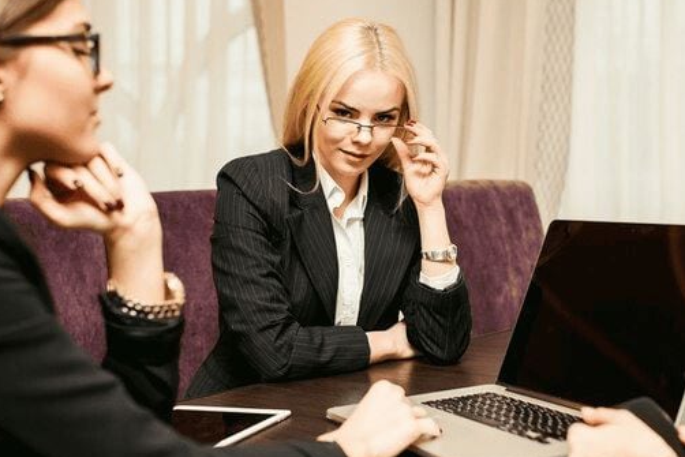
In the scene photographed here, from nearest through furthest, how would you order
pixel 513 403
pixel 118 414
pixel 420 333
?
1. pixel 118 414
2. pixel 513 403
3. pixel 420 333

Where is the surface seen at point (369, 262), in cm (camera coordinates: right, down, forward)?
(6, 7, 208)

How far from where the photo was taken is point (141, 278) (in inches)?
50.8

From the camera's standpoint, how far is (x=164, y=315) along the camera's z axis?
129 cm

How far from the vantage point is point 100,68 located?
1167 mm

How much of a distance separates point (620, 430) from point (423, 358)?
90 centimetres

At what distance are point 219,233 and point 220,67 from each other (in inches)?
90.6

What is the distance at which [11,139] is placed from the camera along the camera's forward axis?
1050 mm

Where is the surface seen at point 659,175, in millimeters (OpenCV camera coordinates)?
(962, -161, 2932)

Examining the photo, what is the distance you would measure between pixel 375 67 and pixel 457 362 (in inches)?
25.0

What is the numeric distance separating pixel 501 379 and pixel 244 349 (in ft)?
1.63

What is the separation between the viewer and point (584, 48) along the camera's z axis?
10.1ft

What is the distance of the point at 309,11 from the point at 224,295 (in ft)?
6.13

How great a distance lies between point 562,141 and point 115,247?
2.13 meters

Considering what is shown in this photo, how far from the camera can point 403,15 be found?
3496 mm

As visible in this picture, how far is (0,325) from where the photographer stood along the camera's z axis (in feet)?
2.82

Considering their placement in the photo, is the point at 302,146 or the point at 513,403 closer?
the point at 513,403

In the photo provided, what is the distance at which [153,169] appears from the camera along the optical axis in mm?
4420

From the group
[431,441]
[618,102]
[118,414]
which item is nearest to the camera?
[118,414]

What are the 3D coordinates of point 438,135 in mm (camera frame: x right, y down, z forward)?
(344, -331, 3482)

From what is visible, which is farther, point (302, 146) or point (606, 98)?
point (606, 98)

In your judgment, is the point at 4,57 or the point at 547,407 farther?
the point at 547,407

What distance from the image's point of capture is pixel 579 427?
1045 mm
